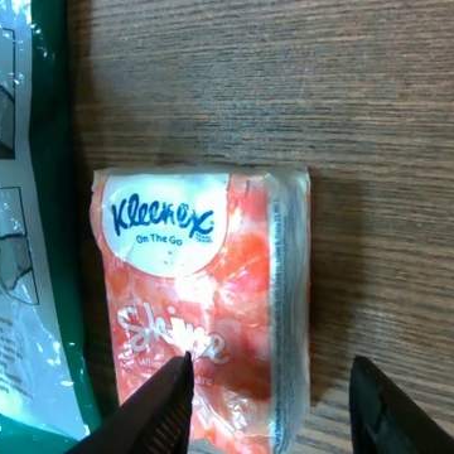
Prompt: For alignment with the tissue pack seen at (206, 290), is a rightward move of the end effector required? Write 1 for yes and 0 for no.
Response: 0

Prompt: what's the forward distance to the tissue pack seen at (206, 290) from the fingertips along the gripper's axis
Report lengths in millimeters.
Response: The axial distance from the jaws to the tissue pack seen at (206, 290) is 9 millimeters.

